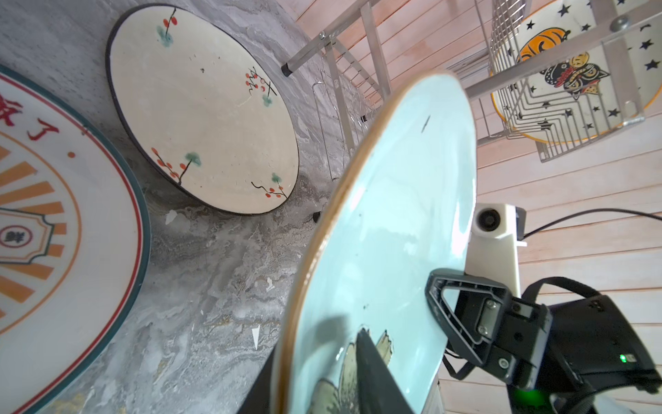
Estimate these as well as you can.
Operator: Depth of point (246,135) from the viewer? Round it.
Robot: 11 inches.
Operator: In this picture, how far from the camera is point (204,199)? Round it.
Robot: 8 inches.
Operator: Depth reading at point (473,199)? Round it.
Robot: 7 inches.
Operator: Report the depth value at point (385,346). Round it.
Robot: 5 inches.
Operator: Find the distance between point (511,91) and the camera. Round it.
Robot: 16 inches.
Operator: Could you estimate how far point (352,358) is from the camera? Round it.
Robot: 3 inches.
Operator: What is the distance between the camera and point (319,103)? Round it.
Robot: 18 inches.
